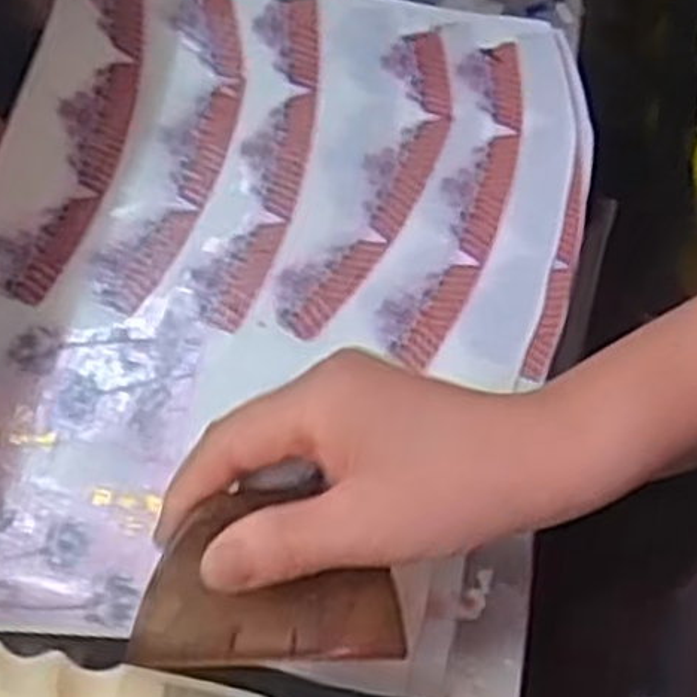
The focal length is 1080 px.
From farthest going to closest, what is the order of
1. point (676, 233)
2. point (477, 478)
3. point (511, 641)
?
point (676, 233) → point (511, 641) → point (477, 478)

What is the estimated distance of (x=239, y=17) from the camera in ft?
1.983

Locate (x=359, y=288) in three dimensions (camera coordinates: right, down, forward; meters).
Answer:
(0.006, -0.029, 0.522)

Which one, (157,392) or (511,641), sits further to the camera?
(157,392)

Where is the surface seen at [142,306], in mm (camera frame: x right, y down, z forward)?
(-94, -20, 524)

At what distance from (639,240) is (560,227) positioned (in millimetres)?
703

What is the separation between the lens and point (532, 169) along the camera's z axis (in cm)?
55.4

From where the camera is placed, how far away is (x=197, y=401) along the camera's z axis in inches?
19.54

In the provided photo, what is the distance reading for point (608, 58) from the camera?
1.214m

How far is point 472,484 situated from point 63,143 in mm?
314

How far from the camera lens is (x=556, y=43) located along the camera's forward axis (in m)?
0.596

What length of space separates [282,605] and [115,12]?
364 millimetres

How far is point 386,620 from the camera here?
0.387 m

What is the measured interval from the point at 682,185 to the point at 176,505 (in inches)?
36.08

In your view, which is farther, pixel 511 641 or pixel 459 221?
pixel 459 221

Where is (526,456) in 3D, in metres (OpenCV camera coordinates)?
(0.060, 0.036, 0.360)

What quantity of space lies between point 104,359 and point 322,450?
181 millimetres

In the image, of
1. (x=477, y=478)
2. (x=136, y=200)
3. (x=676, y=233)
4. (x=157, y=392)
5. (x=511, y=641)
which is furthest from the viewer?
(x=676, y=233)

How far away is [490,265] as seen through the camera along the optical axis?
52.6 centimetres

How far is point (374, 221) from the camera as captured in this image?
1.784 ft

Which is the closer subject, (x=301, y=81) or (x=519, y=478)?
(x=519, y=478)

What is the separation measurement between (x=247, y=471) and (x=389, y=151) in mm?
242

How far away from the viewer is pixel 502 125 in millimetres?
565
